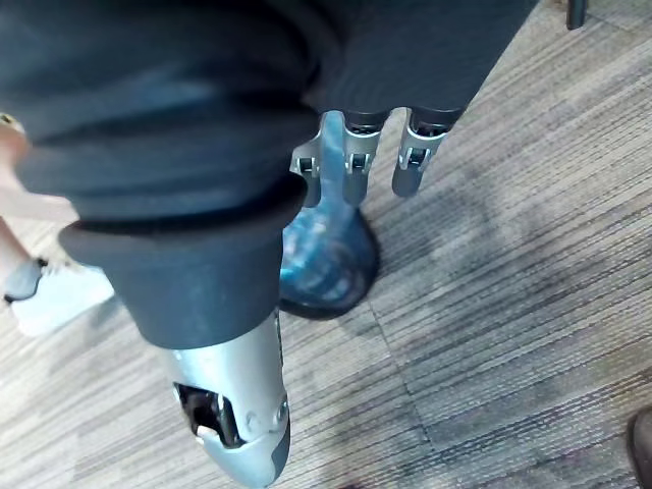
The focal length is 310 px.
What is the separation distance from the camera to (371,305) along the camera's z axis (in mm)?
410

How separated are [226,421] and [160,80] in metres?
0.07

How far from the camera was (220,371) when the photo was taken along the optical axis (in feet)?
0.20

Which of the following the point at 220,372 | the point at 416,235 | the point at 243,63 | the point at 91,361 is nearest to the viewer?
the point at 243,63

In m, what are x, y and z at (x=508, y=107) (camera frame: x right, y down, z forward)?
(0.268, -0.208, 0.434)

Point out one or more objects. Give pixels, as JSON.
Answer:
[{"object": "blue bag", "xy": [326, 254]}]

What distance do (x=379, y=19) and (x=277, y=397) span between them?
0.08 m

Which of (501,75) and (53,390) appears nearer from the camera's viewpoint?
(501,75)

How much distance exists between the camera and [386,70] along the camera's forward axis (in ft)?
0.23

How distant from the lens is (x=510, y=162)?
0.40m

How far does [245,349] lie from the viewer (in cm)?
6.3

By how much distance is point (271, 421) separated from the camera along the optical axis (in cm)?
7.8

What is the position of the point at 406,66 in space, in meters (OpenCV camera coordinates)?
(0.020, -0.042, 0.069)

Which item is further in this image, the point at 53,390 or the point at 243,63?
the point at 53,390

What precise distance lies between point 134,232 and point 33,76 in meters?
0.02

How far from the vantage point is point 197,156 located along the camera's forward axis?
0.04 metres

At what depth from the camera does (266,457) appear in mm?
79
